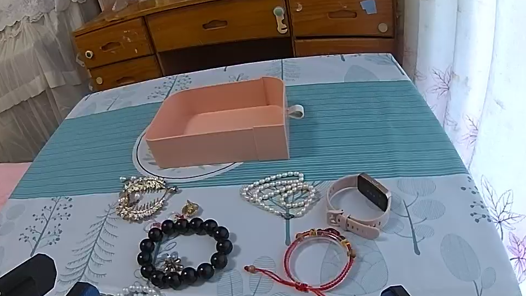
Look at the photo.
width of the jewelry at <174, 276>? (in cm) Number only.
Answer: 9.2
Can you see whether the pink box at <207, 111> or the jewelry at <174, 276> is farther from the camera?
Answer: pink box
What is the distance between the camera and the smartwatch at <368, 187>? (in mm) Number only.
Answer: 315
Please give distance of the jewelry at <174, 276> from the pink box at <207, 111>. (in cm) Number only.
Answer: 29.3
